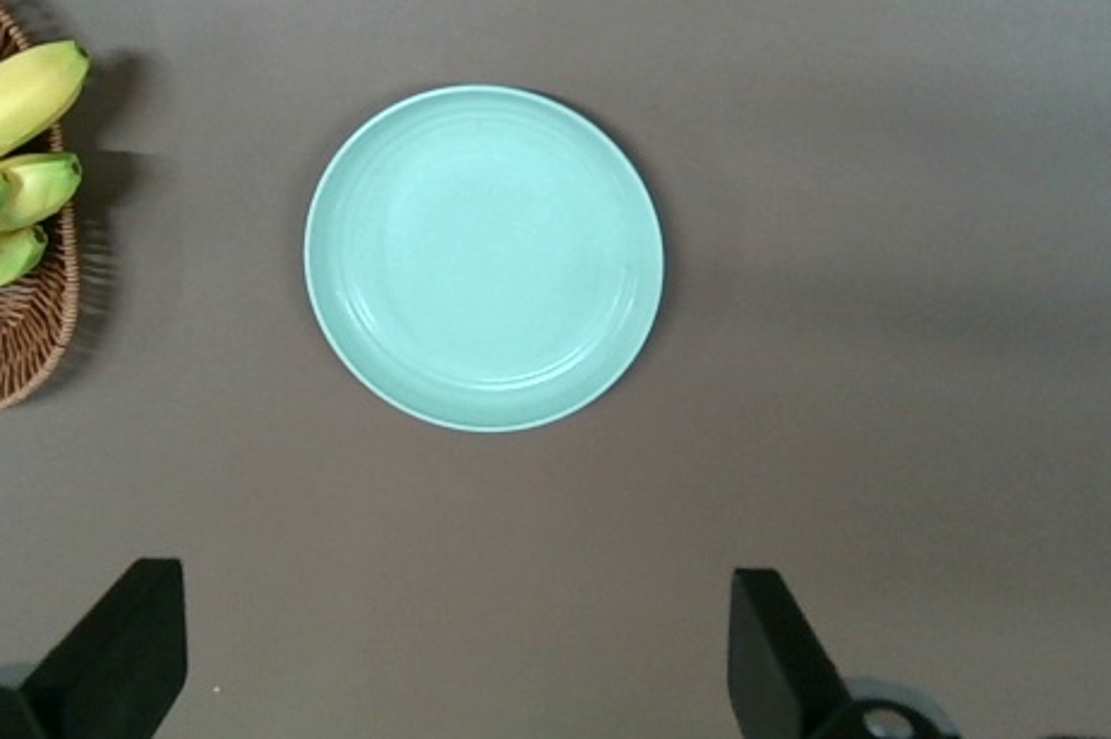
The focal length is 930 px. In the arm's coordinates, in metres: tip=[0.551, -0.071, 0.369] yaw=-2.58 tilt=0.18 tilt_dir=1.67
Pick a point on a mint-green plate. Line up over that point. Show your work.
Mint-green plate: pixel (485, 243)
Going straight down, the gripper lands at: (550, 213)
Gap right in the image ≈ -0.037 m
Gap up in the image ≈ -0.017 m
Image right, in the arm's axes = (cos(yaw), sin(yaw)) = (cos(-2.58), sin(-2.58)) = (-0.846, -0.533)
Image up, in the arm's axes = (-sin(yaw), cos(yaw)) = (0.533, -0.846)
Move = gap right × image right + gap up × image up = -0.037 × (-0.846, -0.533) + (-0.017) × (0.533, -0.846) = (0.022, 0.034) m
Goal = tip + move = (0.551, -0.071) + (0.022, 0.034) = (0.573, -0.037) m
Length of the move = √(0.022² + 0.034²) = 0.040 m
Lined up already (within 0.02 m)? 0.040 ≥ 0.02, so no
